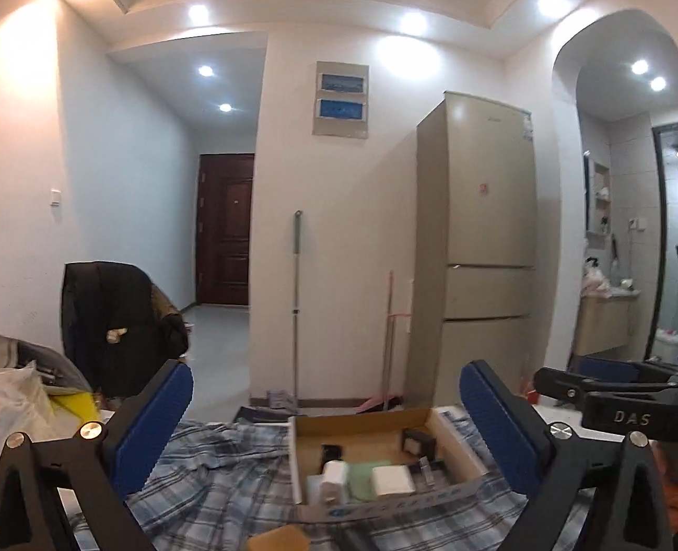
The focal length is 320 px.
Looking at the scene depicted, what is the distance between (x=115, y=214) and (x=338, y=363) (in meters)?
2.07

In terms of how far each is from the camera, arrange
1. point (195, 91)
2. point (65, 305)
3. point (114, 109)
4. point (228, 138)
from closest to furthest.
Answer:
point (65, 305) → point (114, 109) → point (195, 91) → point (228, 138)

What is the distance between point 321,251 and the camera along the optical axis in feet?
5.89

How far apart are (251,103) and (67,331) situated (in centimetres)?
287.1

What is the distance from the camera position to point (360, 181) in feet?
5.85

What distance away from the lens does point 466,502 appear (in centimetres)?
31.7

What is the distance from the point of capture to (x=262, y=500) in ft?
1.06

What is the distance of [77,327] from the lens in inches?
42.33

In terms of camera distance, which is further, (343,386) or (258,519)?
(343,386)

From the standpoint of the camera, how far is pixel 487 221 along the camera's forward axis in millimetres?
1369

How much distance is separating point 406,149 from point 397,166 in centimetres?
12.4

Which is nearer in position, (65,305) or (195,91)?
(65,305)

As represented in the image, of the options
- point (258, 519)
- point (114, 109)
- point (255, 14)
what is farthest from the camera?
point (114, 109)

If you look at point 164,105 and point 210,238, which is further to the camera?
point 210,238

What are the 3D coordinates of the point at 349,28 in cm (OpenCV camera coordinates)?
(8.4, -161.1, 165.0)

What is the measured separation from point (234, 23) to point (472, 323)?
231.1 cm

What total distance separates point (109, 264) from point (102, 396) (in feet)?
2.15

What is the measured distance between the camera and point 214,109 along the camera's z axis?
3.10m

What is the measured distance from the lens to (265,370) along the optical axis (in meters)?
1.83

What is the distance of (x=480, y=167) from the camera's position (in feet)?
4.38

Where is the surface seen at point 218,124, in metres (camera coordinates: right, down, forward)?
(-1.538, -1.948, 3.598)

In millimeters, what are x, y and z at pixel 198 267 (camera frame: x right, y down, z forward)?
(-1981, -112, 4244)

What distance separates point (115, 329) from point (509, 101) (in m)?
2.79
